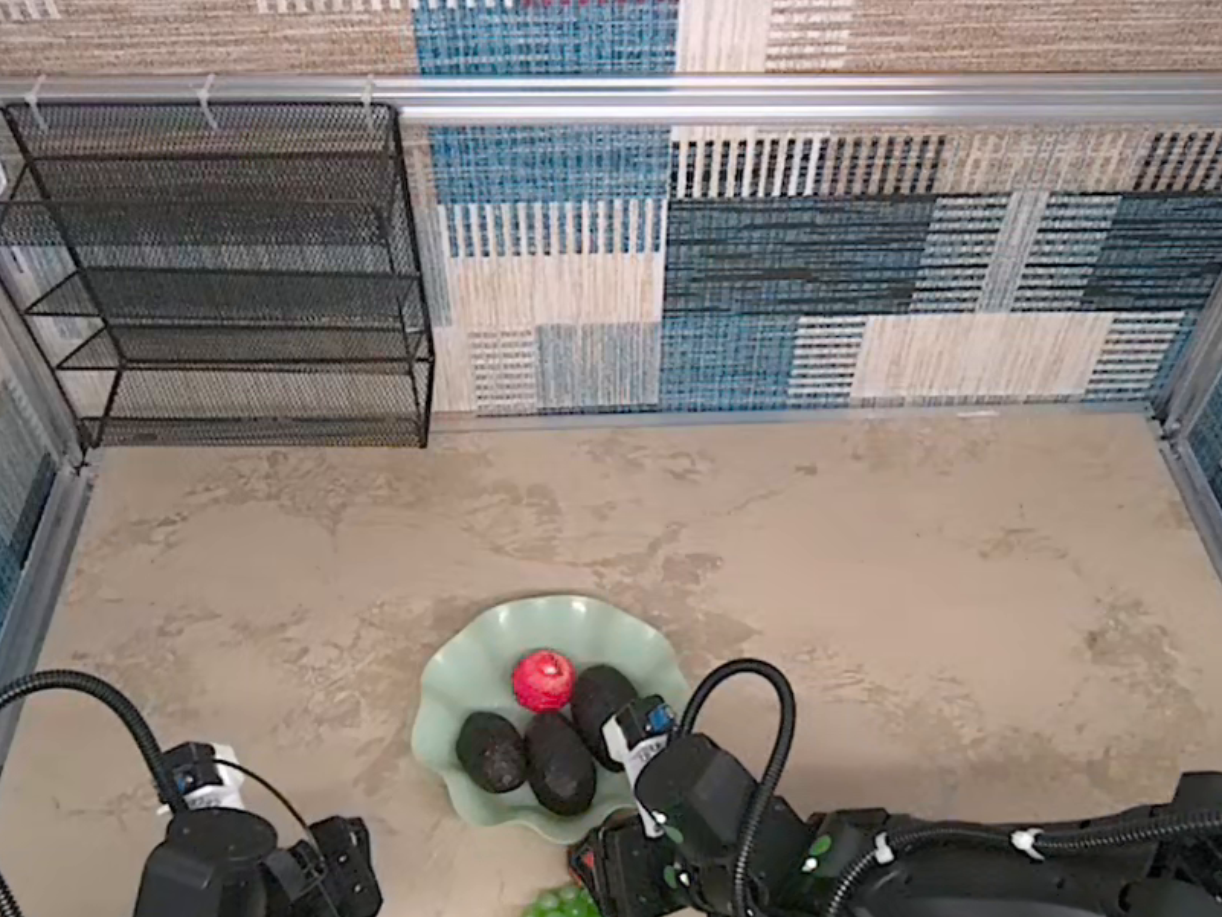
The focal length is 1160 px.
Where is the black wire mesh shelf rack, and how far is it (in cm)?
(191, 273), 112.7 cm
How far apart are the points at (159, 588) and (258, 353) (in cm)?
26.5
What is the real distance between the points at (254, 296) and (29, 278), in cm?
20.9
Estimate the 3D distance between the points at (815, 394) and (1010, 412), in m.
0.216
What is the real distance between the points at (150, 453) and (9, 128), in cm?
37.1
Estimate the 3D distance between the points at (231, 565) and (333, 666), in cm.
17.8
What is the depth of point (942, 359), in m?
1.229
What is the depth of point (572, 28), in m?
0.941
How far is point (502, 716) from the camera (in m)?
0.956
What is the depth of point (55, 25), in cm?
92.4
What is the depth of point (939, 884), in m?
0.587
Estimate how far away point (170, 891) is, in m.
0.569
